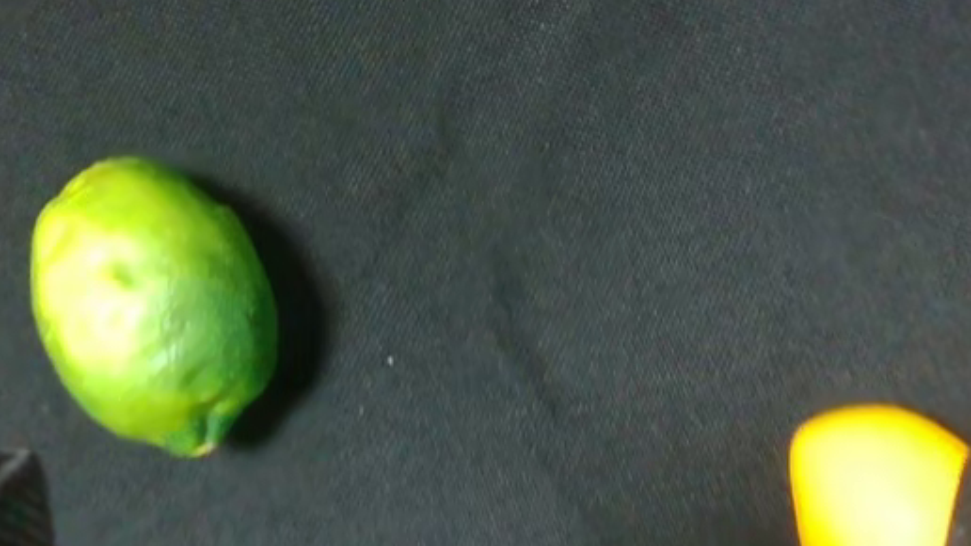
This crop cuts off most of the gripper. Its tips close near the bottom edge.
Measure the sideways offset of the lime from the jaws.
8.4 centimetres to the left
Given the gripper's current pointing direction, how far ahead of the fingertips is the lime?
16.6 centimetres
